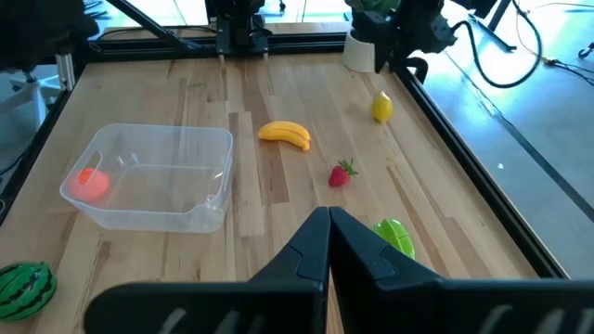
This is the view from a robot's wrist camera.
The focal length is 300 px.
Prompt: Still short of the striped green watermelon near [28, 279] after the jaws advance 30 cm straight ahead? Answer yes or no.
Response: no

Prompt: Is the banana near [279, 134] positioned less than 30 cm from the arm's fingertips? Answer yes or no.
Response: no

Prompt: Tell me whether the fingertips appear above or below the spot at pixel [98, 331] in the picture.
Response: The fingertips appear above the spot at pixel [98, 331] in the picture.

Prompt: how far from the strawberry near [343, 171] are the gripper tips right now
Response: Looks like 15.1 in.

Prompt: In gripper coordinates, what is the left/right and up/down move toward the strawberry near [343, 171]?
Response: Move 2.3 in to the right and 4.7 in down.

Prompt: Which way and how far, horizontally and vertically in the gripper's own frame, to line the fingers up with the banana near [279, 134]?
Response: To center the banana near [279, 134] on the tool axis, the gripper moves 1.9 in to the left and 3.0 in down.

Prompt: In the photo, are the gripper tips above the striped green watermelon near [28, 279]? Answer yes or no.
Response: Yes.

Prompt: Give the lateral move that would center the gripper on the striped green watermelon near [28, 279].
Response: 11.8 in to the left or so.

